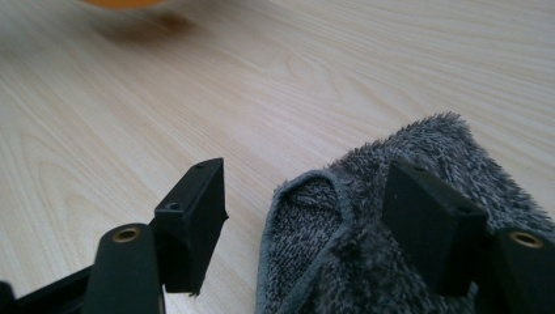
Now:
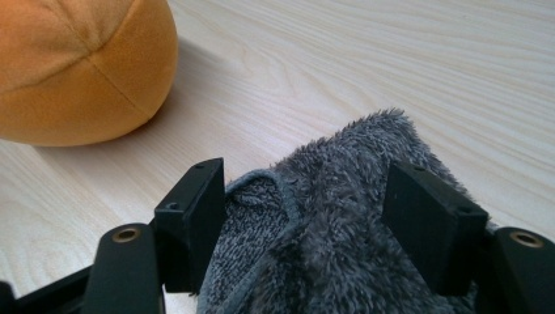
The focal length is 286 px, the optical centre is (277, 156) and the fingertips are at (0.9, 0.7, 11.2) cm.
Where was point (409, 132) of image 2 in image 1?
[465, 136]
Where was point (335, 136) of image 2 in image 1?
[390, 139]
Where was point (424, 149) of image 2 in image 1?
[482, 153]
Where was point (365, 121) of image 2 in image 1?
[420, 124]
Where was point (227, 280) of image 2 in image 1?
[283, 278]
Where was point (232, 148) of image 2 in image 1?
[280, 149]
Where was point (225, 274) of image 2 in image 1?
[282, 271]
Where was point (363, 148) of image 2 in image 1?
[420, 151]
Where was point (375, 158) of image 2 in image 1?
[432, 162]
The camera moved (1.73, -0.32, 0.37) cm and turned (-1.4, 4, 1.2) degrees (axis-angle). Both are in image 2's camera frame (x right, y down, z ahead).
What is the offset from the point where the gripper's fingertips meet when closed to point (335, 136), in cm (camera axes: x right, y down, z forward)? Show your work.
Match in image 1: (390, 139)
Lens distortion: small
With the camera's turn undone = (390, 139) rotated by (1.4, -4, -1.2) degrees = (367, 130)
Shift in x = 367 − 335 = 32 px
Pixels from centre = 367 − 277 = 90 px
Depth = (focal length × move right − pixels from centre × move ahead) ÷ shift = (286 × 1.73 − 90 × 0.37) ÷ 32 = (494.78 − 33.3) ÷ 32 = 461.48 ÷ 32 = 14.4 cm
Right of the camera = (x − centre x) × depth ÷ focal length = (335 − 277) × 14.4 ÷ 286 = 2.9 cm
Down from the camera = (y − centre y) × depth ÷ focal length = (136 − 156) × 14.4 ÷ 286 = -1.0 cm
Offset = (right, down, depth) − fingertips = (2.9, -1.0, 14.4) − (0.9, 0.7, 11.2) = (2.0, -1.7, 3.2) cm
Between the fingers? no
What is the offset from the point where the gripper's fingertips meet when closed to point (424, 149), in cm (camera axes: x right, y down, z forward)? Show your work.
Match in image 1: (482, 153)
Lens distortion: small
With the camera's turn undone = (482, 153) rotated by (1.4, -4, -1.2) degrees = (453, 142)
Shift in x = 453 − 424 = 29 px
Pixels from centre = 453 − 277 = 176 px
Depth = (focal length × move right − pixels from centre × move ahead) ÷ shift = (286 × 1.73 − 176 × 0.37) ÷ 29 = (494.78 − 65.12) ÷ 29 = 429.66 ÷ 29 = 14.8 cm
Right of the camera = (x − centre x) × depth ÷ focal length = (424 − 277) × 14.8 ÷ 286 = 7.6 cm
Down from the camera = (y − centre y) × depth ÷ focal length = (149 − 156) × 14.8 ÷ 286 = -0.4 cm
Offset = (right, down, depth) − fingertips = (7.6, -0.4, 14.8) − (0.9, 0.7, 11.2) = (6.7, -1.1, 3.6) cm
Between the fingers? no
